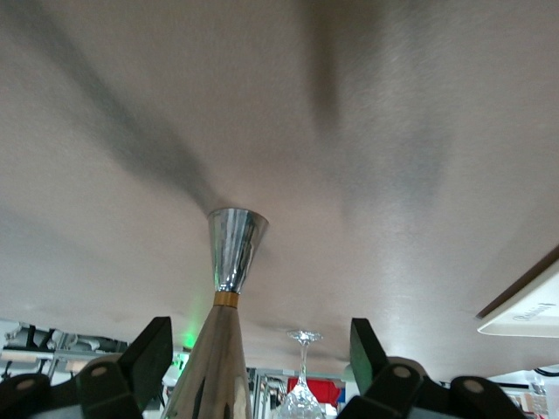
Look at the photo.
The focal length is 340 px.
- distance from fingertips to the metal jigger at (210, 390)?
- 33 mm.
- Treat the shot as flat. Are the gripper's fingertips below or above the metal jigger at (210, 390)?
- Above.
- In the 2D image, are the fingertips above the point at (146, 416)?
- Yes.
